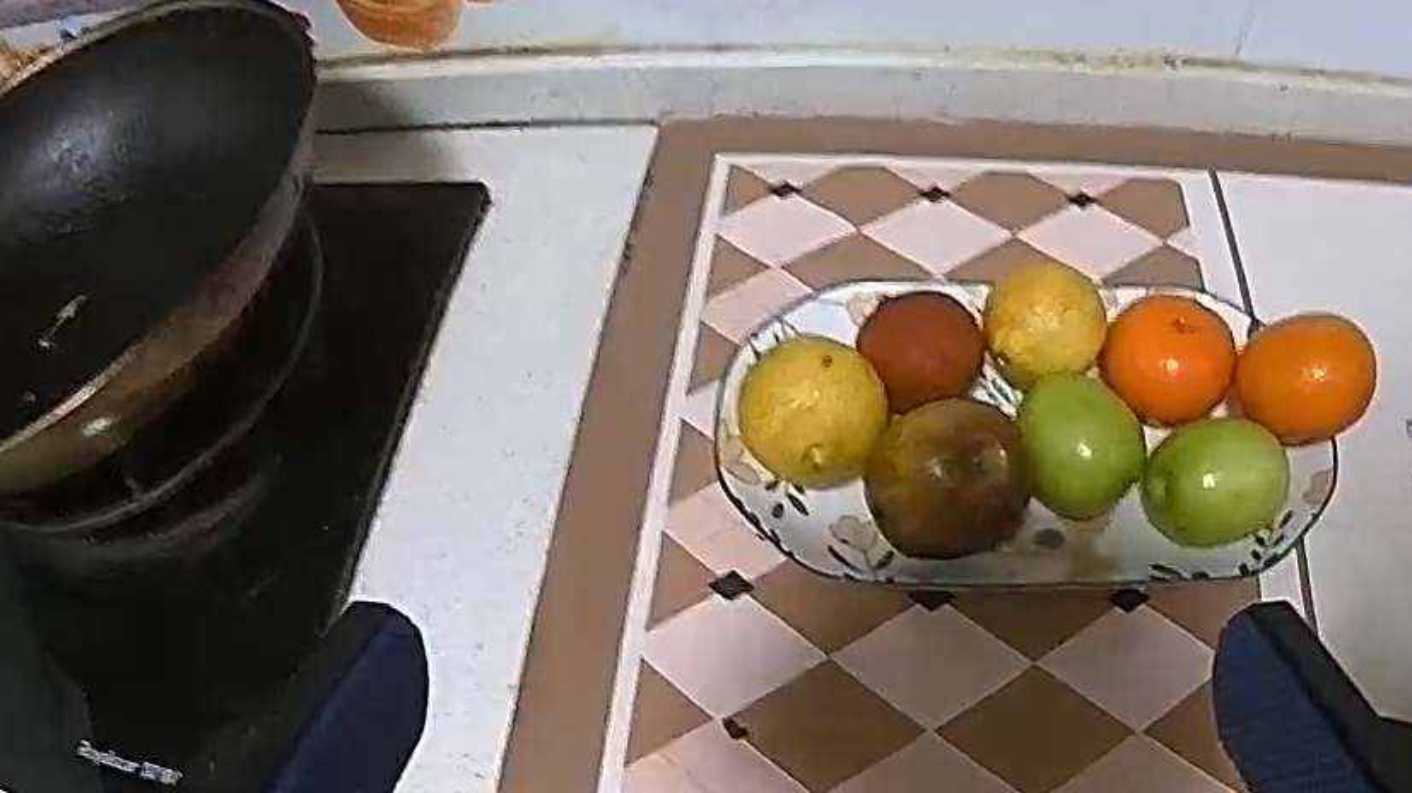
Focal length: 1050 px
1. To reach the dark appliance at (70, 660) starting at the yellow citrus fruit at (811, 397), which would be the wrong way to move in the image, right or left? Return JSON.
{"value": "right"}
2. If the arm carries something sideways from the yellow citrus fruit at (811, 397) to the dark appliance at (70, 660), which direction does it move across the picture, right or left? Return JSON.
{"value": "left"}
